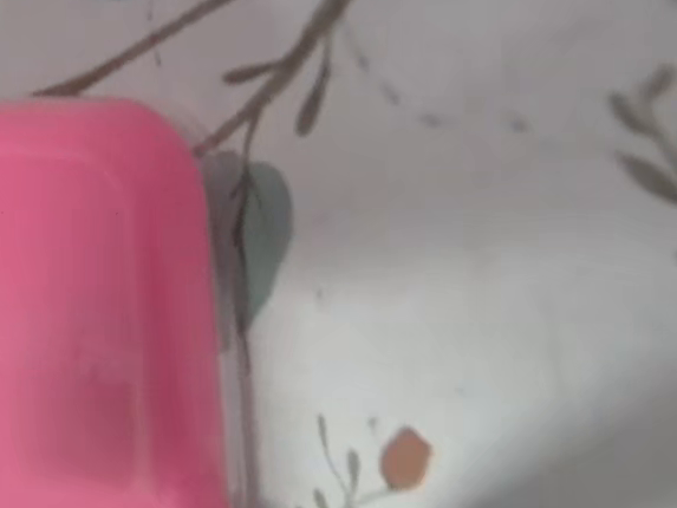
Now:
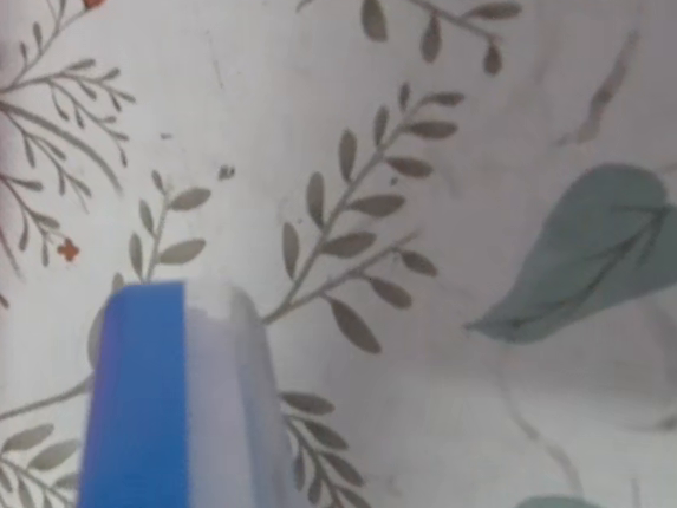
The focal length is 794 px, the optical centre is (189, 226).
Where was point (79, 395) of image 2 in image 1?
out of view
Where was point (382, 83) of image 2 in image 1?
out of view
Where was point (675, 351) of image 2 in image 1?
out of view
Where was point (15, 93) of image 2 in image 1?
out of view
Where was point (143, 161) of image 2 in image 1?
out of view
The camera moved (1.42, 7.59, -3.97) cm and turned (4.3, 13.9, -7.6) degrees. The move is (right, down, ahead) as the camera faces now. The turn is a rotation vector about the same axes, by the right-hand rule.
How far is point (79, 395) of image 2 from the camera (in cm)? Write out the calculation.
Same point in image 1: out of view, so can't triangulate
Depth ≈ 15.0 cm
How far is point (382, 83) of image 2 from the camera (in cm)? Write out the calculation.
Same point in image 1: out of view, so can't triangulate
Depth ≈ 12.2 cm
